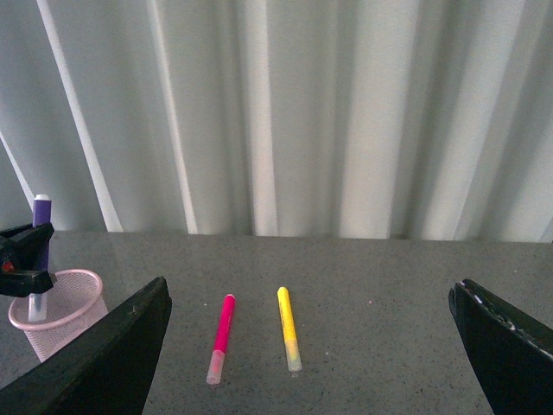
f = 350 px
**alignment move for the pink pen?**
left by 7.8 centimetres; down by 28.3 centimetres

**How far away along the pointing direction is the pink pen from the gripper fingertips?**
21.5 centimetres

